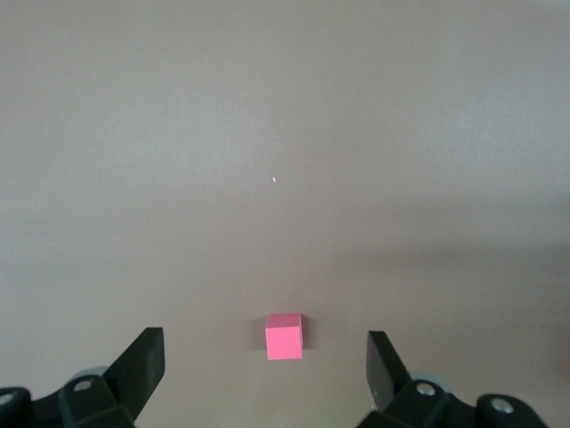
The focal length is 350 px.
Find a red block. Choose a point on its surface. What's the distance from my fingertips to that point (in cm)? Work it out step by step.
Where the fingertips would meet: pixel (266, 348), depth ~ 16.4 cm
Red block: pixel (285, 337), depth ~ 60.0 cm
Forward = object depth - fingertip depth = 60.0 - 16.4 = 43.6 cm
Right of the fingertips ~ 0.6 cm
Down from the fingertips ~ 14.6 cm
Distance = sqrt(forward**2 + right**2 + down**2) = sqrt(43.6**2 + 0.6**2 + 14.6**2) = 46.0 cm
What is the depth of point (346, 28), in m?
0.578
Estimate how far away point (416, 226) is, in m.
0.617
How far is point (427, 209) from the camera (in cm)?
61.2
